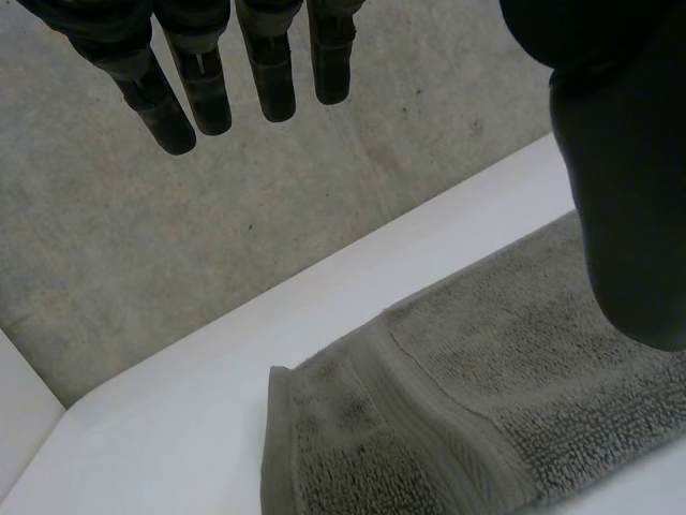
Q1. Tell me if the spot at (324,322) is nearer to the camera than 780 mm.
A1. Yes.

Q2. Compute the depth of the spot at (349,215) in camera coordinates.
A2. 68.7 cm.

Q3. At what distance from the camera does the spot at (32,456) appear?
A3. 49.2 cm.

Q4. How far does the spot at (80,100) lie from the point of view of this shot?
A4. 55.6 cm.

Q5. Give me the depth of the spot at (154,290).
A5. 62.1 cm.

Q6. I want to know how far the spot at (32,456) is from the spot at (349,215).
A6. 52.3 cm.

